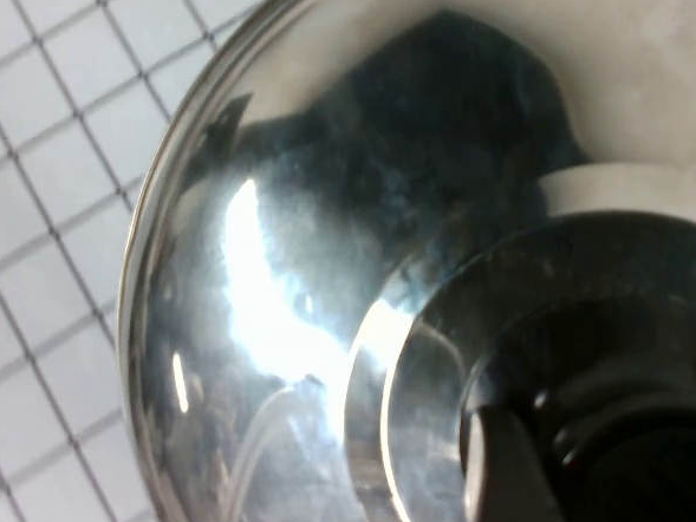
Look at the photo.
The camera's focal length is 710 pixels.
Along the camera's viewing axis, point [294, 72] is 156 mm out.
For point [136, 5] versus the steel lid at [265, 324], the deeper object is point [136, 5].
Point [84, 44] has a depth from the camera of 391 mm.
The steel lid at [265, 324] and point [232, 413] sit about 21 mm from each other.
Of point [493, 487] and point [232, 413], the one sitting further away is point [232, 413].
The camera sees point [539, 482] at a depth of 90 mm.
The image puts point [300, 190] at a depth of 156 mm.
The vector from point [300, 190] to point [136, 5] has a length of 286 mm.
